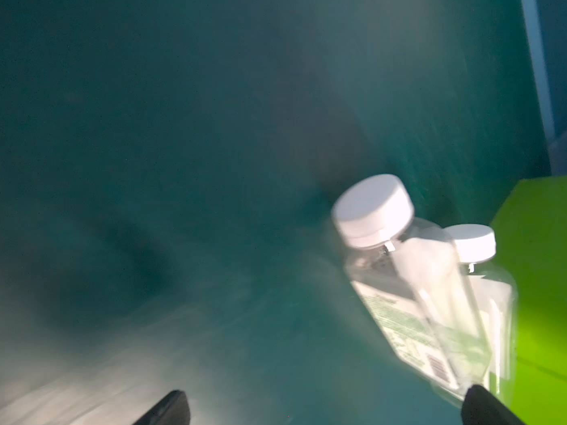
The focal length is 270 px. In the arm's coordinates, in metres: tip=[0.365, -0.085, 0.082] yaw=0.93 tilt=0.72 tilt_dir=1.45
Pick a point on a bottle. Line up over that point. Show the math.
Bottle: at (413, 288)
Where the gripper would land: (242, 325)
Offset right in the image ≈ 0.076 m
Offset up in the image ≈ 0.018 m
Image right, in the arm's axes = (cos(yaw), sin(yaw)) = (cos(0.93), sin(0.93)) = (0.598, 0.802)
Image up, in the arm's axes = (-sin(yaw), cos(yaw)) = (-0.802, 0.598)
Move = offset right · image right + offset up · image up = 0.076 · (0.598, 0.802) + 0.018 · (-0.802, 0.598) = (0.031, 0.072) m
Target = tip + move = (0.365, -0.085) + (0.031, 0.072) = (0.396, -0.013) m
Length of the move = √(0.031² + 0.072²) = 0.078 m
Lined up to begin with (within 0.02 m)? 0.078 ≥ 0.02, so no
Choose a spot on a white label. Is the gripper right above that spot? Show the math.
White label: at (397, 313)
Where the gripper would land: (242, 325)
Offset right in the image ≈ 0.081 m
Offset up in the image ≈ -0.001 m
Image right, in the arm's axes = (cos(yaw), sin(yaw)) = (cos(0.93), sin(0.93)) = (0.598, 0.802)
Image up, in the arm's axes = (-sin(yaw), cos(yaw)) = (-0.802, 0.598)
Move = offset right · image right + offset up · image up = 0.081 · (0.598, 0.802) + (-0.001) · (-0.802, 0.598) = (0.049, 0.064) m
Target = tip + move = (0.365, -0.085) + (0.049, 0.064) = (0.414, -0.021) m
Length of the move = √(0.049² + 0.064²) = 0.081 m
Lined up (within 0.02 m)? 0.081 ≥ 0.02, so no
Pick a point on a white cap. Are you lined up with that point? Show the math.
White cap: at (373, 211)
Where the gripper would land: (242, 325)
Offset right in the image ≈ 0.054 m
Offset up in the image ≈ 0.058 m
Image right, in the arm's axes = (cos(yaw), sin(yaw)) = (cos(0.93), sin(0.93)) = (0.598, 0.802)
Image up, in the arm's axes = (-sin(yaw), cos(yaw)) = (-0.802, 0.598)
Move = offset right · image right + offset up · image up = 0.054 · (0.598, 0.802) + 0.058 · (-0.802, 0.598) = (-0.014, 0.078) m
Target = tip + move = (0.365, -0.085) + (-0.014, 0.078) = (0.351, -0.007) m
Length of the move = √((-0.014)² + 0.078²) = 0.079 m
Lined up (within 0.02 m)? 0.079 ≥ 0.02, so no
